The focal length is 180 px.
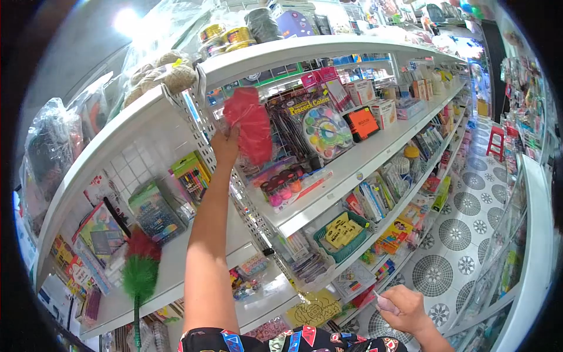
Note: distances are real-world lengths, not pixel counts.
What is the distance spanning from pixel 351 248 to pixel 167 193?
2.327 feet

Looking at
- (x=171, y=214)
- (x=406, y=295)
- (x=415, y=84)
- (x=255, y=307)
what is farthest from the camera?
(x=415, y=84)

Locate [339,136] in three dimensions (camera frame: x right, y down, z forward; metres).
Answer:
(0.158, -0.168, 0.555)

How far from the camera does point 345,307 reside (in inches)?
38.73

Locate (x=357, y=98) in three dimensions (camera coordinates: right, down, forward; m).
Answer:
(0.284, -0.386, 0.662)

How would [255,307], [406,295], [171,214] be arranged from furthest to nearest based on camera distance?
[255,307]
[171,214]
[406,295]

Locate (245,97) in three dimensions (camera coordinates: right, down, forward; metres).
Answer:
(-0.102, -0.208, 0.364)

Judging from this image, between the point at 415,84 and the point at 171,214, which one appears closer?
the point at 171,214

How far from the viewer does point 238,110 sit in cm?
37.8

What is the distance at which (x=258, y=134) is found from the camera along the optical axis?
0.470 m

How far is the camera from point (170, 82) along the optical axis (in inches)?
9.30

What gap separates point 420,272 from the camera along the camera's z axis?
3.558 feet

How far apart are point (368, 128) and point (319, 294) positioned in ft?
2.755

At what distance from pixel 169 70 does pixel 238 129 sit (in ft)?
0.766

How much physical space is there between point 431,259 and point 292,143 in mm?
1548

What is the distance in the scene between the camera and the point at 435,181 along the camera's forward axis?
113.2 cm

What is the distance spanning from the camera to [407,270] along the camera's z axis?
116.4 centimetres

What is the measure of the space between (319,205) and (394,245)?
0.767 meters

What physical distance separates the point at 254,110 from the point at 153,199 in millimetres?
402

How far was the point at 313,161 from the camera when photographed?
500mm

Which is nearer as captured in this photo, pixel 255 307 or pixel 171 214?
pixel 171 214

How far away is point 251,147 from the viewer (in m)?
0.486
